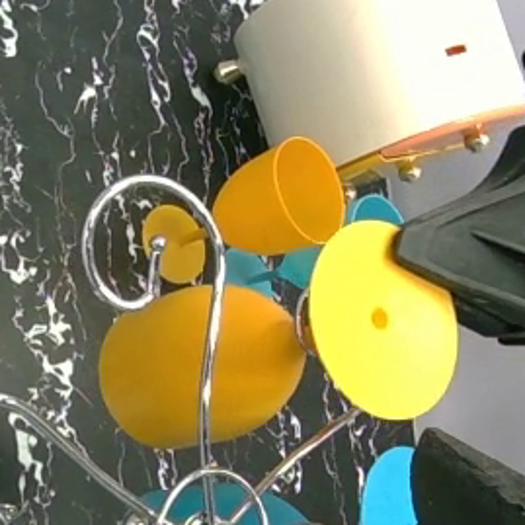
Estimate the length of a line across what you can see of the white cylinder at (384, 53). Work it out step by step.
True size: about 22.8 cm
Edges: (254, 98), (499, 14)
Apparent size = sqrt((499 - 254)^2 + (98 - 14)^2) = 259 px
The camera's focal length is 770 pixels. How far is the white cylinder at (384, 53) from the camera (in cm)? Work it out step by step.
Depth = focal length * true size / apparent size = 770 * 22.8 / 259 = 67.8 cm
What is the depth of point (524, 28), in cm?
91.1
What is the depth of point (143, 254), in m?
0.682
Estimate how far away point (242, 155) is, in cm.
79.6
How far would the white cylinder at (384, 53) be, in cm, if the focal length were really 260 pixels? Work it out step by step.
Depth = focal length * true size / apparent size = 260 * 22.8 / 259 = 22.9 cm
